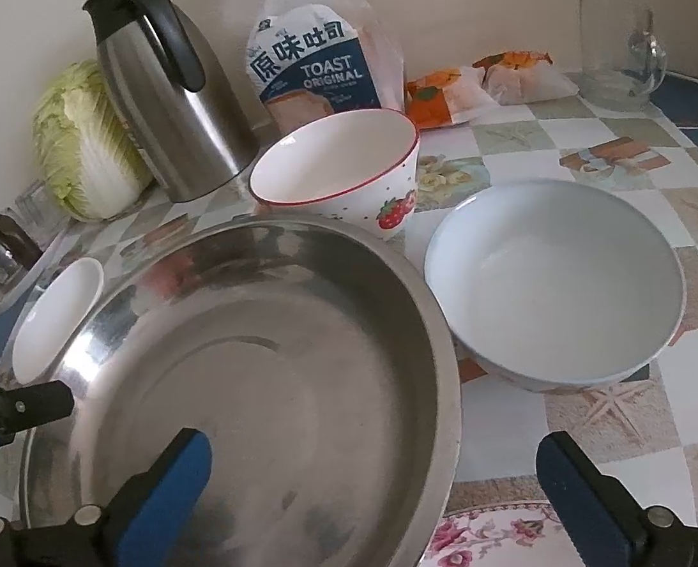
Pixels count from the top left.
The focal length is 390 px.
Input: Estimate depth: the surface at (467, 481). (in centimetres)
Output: Approx. 15 centimetres
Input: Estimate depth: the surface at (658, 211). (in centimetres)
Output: Approx. 21 centimetres
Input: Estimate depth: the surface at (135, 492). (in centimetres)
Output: Approx. 7 centimetres
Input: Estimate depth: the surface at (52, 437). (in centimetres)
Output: Approx. 17 centimetres
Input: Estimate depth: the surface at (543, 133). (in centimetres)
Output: Approx. 30 centimetres
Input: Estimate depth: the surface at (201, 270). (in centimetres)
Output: Approx. 22 centimetres
